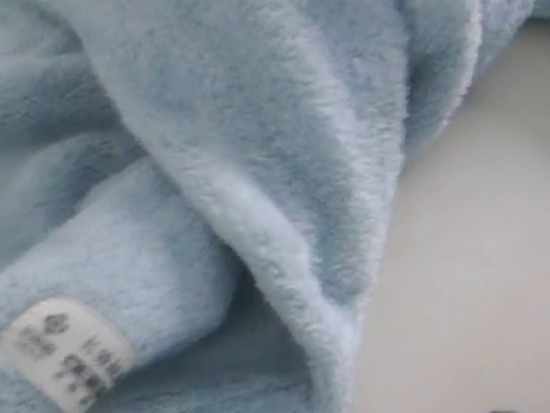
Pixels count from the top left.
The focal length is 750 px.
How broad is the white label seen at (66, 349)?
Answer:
About 2.6 cm across.
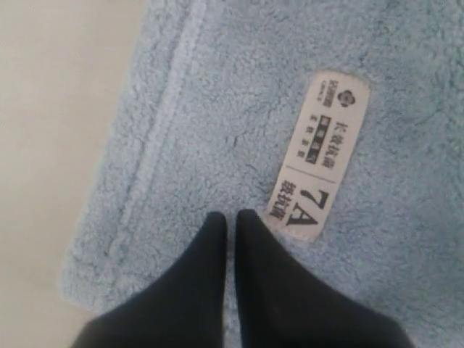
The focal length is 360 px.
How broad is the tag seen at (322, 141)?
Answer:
About 2.1 cm across.
